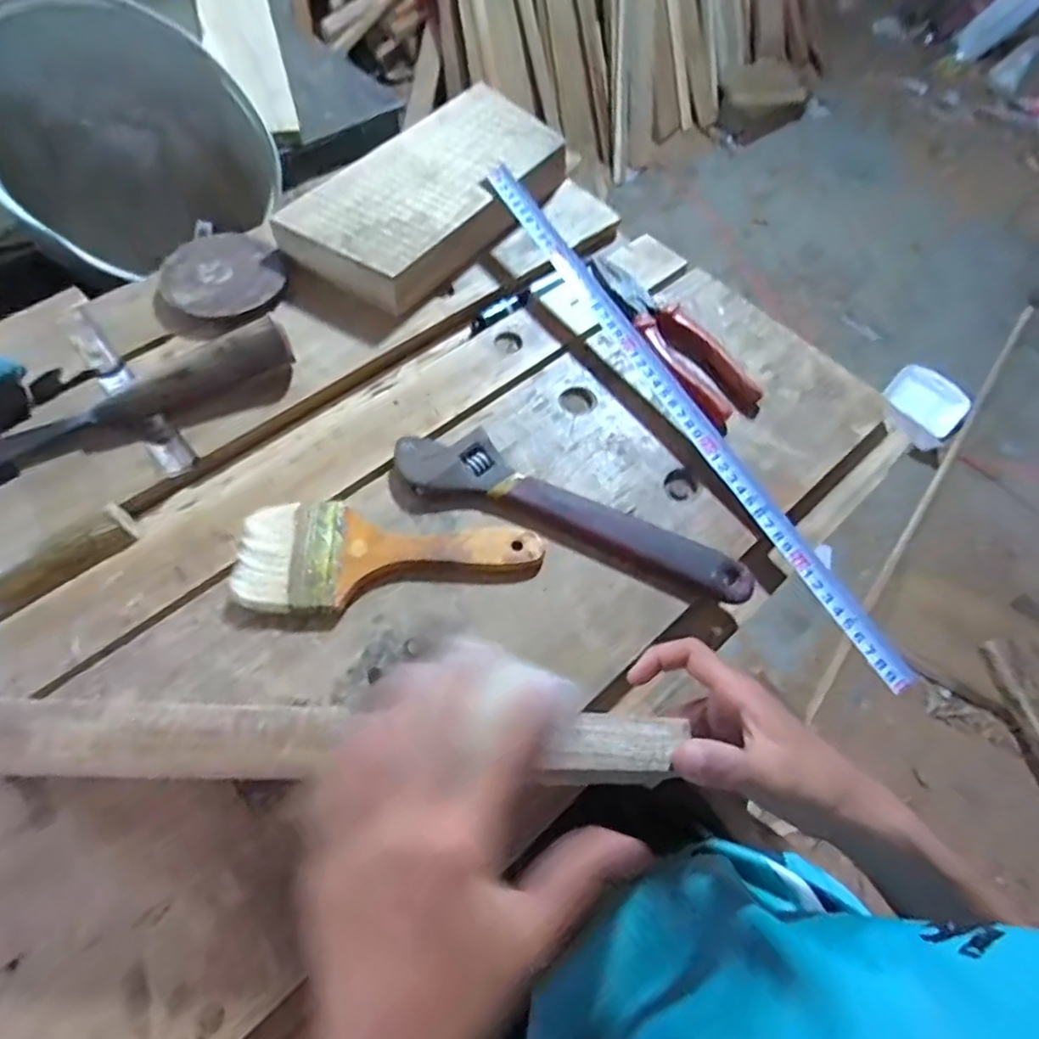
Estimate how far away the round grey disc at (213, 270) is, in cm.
47.6
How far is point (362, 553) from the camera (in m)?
0.367
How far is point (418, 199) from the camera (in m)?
0.496
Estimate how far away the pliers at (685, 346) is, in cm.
47.4
